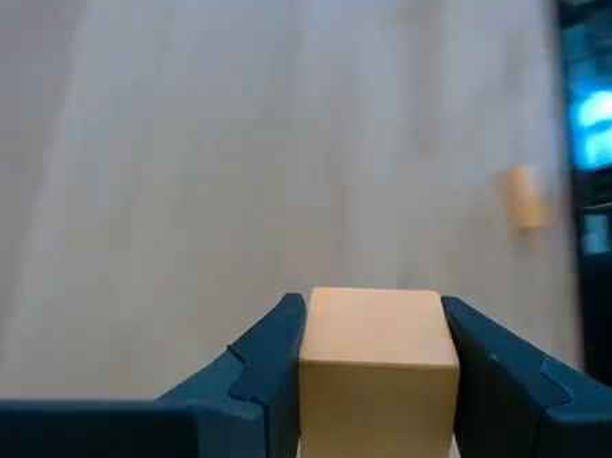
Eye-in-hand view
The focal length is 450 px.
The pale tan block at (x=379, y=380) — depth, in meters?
Approximately 0.085m.

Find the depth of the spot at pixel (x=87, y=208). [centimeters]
Somewhere near 25.1cm.

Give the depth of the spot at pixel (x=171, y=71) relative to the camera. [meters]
Looks like 0.291m.

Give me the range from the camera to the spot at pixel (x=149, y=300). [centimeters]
Roughly 25.5cm.

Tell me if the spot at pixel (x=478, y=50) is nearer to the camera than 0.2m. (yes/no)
no

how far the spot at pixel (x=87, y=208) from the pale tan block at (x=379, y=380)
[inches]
Somewhere around 8.5in.

